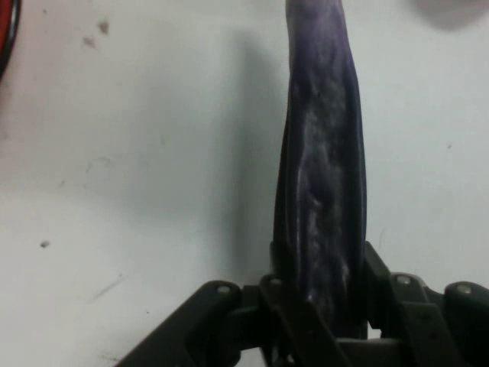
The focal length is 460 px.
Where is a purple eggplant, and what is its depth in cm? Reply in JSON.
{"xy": [322, 189], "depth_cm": 16.7}
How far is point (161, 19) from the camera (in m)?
0.260
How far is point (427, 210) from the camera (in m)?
0.265
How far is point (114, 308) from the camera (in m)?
0.249
